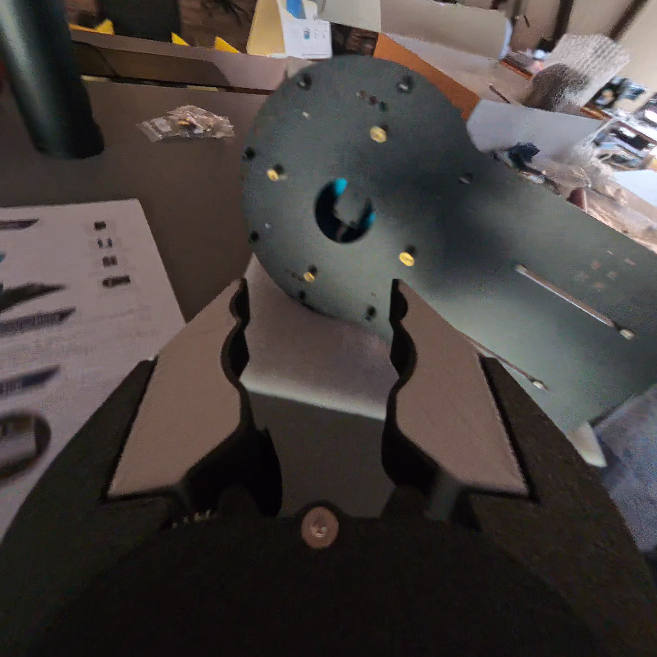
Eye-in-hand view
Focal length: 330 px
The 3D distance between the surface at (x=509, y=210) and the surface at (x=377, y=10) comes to 65.2 cm.
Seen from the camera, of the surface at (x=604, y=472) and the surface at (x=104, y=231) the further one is the surface at (x=604, y=472).
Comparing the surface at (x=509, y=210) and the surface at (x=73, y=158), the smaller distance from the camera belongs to the surface at (x=509, y=210).
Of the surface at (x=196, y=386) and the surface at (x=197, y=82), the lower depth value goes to the surface at (x=196, y=386).
